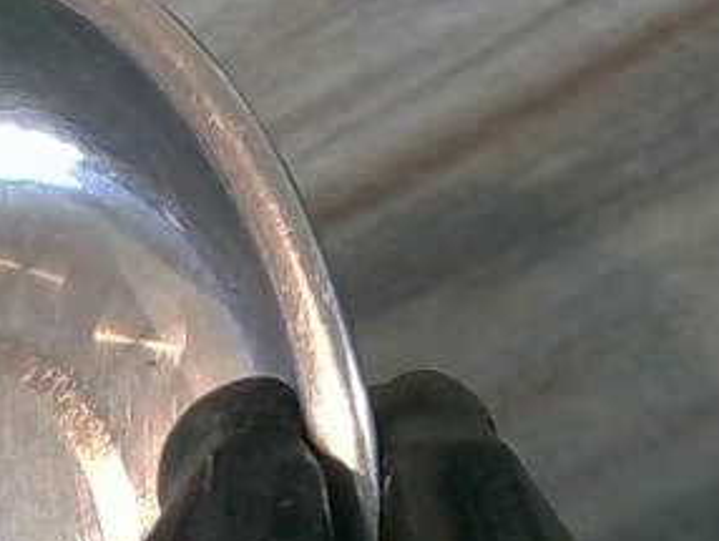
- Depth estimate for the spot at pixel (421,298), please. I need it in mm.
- The spot at pixel (421,298) sits about 137 mm away.
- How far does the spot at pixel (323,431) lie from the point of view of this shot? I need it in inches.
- Close to 3 in.
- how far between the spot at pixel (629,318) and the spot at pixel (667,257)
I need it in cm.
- It comes to 1 cm.
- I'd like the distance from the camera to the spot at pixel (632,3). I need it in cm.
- The depth is 16 cm.
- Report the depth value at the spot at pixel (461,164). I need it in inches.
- 6 in.
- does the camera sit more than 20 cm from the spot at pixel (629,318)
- no
